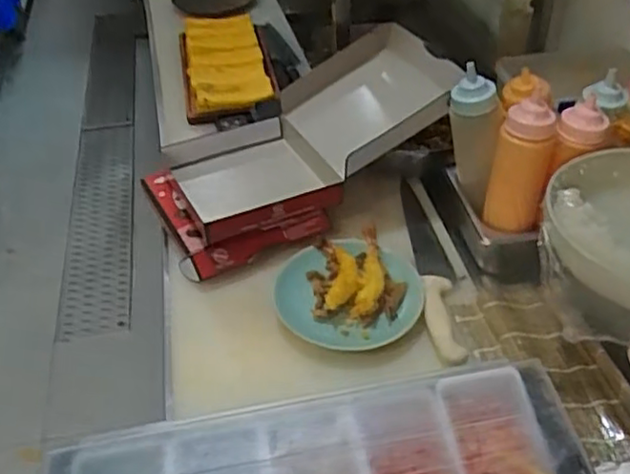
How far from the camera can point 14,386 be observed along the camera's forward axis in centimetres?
200.5

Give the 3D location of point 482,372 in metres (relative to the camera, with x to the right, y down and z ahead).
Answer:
(0.170, 0.137, 0.661)

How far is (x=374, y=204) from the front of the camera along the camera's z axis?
97.7cm

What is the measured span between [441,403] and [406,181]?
0.457m

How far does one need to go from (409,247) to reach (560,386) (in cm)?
26.7

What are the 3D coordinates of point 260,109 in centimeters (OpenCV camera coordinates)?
(-9.3, -21.6, 110.3)

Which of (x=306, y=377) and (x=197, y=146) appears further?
(x=197, y=146)

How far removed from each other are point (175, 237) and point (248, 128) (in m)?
0.234

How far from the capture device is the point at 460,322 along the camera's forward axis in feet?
2.632

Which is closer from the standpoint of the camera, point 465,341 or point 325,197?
point 465,341

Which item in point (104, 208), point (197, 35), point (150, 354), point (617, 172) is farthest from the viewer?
point (104, 208)

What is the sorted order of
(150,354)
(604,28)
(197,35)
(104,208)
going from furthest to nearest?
(104,208) → (150,354) → (197,35) → (604,28)

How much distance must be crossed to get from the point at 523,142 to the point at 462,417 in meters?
0.357

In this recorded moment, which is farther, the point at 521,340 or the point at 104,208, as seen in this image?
the point at 104,208

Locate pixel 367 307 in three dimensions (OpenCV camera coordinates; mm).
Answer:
(64, 87, 802)

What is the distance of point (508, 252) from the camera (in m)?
0.877

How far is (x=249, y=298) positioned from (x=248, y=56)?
0.657 meters

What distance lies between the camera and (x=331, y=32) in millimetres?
1860

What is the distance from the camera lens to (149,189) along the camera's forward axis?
96.6cm

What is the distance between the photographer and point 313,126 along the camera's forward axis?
102.3 cm

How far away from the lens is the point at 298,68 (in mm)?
1325

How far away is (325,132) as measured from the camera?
3.364 feet

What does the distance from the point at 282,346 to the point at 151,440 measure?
8.51 inches
